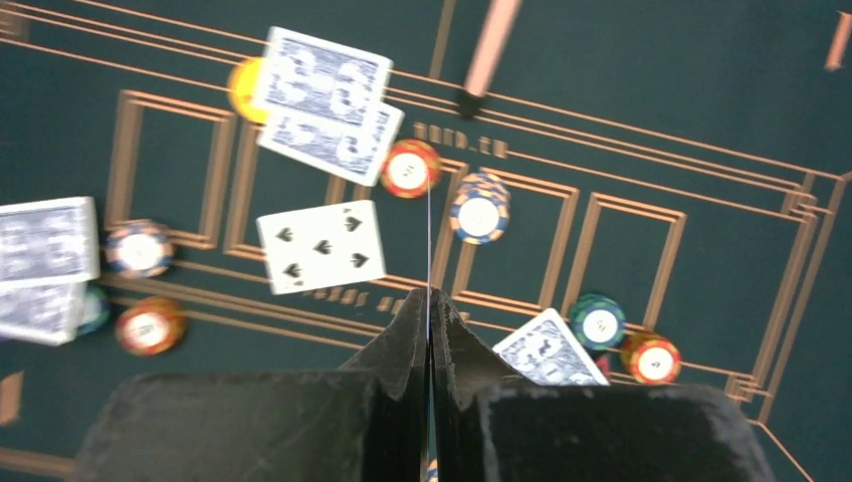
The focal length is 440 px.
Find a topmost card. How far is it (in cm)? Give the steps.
Position in the image: (321, 77)
Endpoints: (261, 65), (380, 98)
Apparent size = √((380 - 261)² + (98 - 65)²) = 123 px
True size ≈ 9.1 cm
Distance from the camera = focal length × true size / apparent size = 440 × 9.1 / 123 = 32.6 cm
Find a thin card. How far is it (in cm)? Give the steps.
Position in the image: (48, 230)
Endpoints: (43, 200), (50, 284)
Apparent size = √((50 - 43)² + (284 - 200)²) = 84 px
True size ≈ 6.3 cm
Distance from the camera = focal length × true size / apparent size = 440 × 6.3 / 84 = 33.0 cm
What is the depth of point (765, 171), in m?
0.350
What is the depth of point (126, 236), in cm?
32.2
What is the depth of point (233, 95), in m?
0.325
